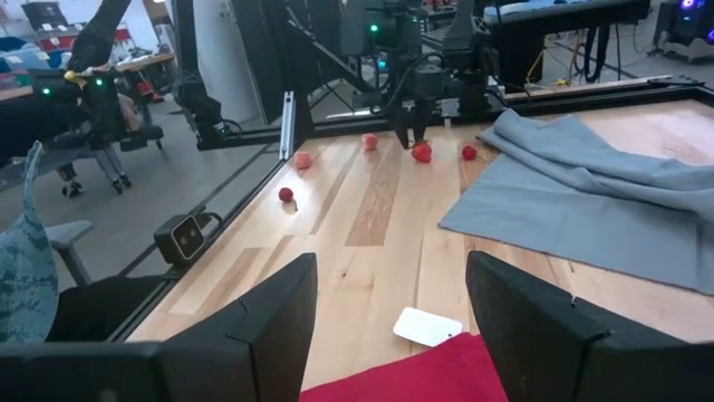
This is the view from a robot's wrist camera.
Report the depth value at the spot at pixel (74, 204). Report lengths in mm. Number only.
3118
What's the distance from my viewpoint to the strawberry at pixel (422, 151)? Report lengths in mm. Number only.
582
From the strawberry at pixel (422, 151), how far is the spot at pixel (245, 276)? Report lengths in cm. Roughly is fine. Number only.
33
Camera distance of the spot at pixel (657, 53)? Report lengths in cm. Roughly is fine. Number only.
386
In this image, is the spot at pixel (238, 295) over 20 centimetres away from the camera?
Yes.
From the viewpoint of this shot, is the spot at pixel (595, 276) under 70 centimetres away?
Yes.
